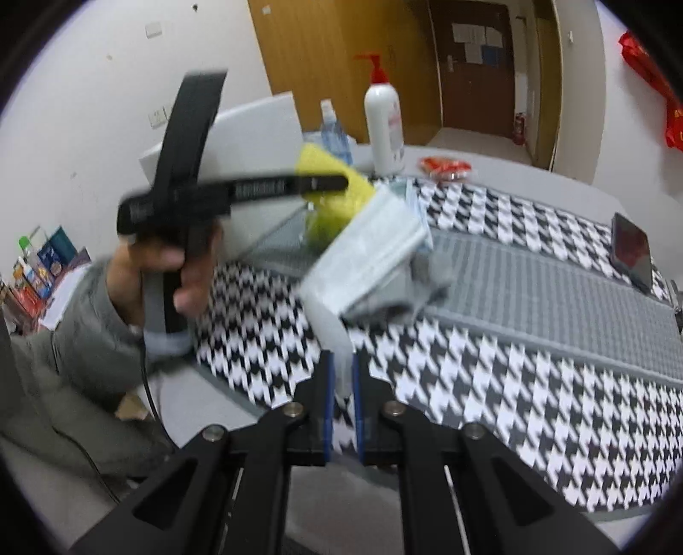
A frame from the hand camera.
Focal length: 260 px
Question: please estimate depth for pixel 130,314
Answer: Roughly 6.6 inches

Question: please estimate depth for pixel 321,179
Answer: Roughly 7.9 inches

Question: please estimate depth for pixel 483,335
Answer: Roughly 6.9 inches

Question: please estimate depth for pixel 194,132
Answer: Roughly 4.6 inches

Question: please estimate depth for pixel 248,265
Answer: Roughly 11.2 inches

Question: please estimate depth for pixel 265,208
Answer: Roughly 11.8 inches

